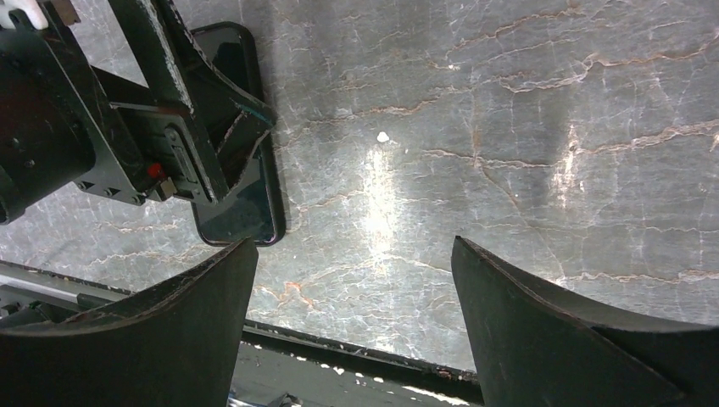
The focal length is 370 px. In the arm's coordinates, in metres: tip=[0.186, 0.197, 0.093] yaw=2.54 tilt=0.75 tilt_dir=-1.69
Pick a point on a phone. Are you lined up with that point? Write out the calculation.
Phone: pixel (248, 215)
Spot straight below the gripper: (408, 203)
Gap right in the picture ≈ -0.115 m
Gap up in the picture ≈ -0.017 m
Picture right, in the arm's axes = (cos(yaw), sin(yaw)) = (cos(2.54), sin(2.54)) = (-0.824, 0.566)
Picture up, in the arm's axes = (-sin(yaw), cos(yaw)) = (-0.566, -0.824)
Move = gap right · picture right + gap up · picture up = -0.115 · (-0.824, 0.566) + (-0.017) · (-0.566, -0.824) = (0.104, -0.051) m
Goal = tip + move = (0.186, 0.197) + (0.104, -0.051) = (0.290, 0.146) m
Length of the move = √(0.104² + (-0.051)²) = 0.116 m
Lined up (within 0.02 m)? 0.116 ≥ 0.02, so no
